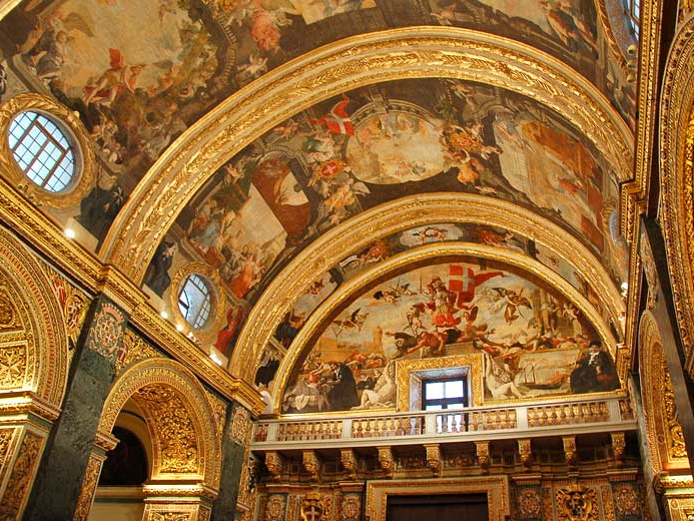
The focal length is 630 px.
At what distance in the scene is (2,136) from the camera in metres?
10.1

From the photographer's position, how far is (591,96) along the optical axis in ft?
31.6

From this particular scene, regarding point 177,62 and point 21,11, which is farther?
point 177,62

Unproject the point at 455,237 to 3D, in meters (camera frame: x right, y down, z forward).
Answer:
(3.02, -0.63, 17.63)

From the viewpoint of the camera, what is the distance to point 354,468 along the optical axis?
15311mm

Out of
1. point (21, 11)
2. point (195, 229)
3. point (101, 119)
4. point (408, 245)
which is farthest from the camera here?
point (408, 245)

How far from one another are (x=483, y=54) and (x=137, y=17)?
20.5 feet

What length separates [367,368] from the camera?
17165mm

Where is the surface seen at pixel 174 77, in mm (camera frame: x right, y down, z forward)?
(-3326, -3530, 12271)

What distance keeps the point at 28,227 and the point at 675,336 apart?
9.58 meters

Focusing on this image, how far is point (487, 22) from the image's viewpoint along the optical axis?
11.3 metres

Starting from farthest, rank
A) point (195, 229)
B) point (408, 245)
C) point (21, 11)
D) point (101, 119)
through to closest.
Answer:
point (408, 245) > point (195, 229) > point (101, 119) > point (21, 11)

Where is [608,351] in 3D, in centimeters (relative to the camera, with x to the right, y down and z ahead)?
(626, 217, 1505)

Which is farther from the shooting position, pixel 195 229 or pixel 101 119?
pixel 195 229

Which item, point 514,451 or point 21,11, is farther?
point 514,451

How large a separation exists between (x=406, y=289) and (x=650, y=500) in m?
8.22

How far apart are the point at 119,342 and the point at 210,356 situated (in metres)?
3.06

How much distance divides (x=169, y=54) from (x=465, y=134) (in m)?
6.44

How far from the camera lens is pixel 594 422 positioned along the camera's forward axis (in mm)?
13717

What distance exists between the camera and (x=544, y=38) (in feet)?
34.1

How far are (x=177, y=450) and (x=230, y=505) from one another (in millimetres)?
1760

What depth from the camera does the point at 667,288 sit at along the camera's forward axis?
7393 millimetres

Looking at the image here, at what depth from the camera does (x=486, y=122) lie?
44.1 feet
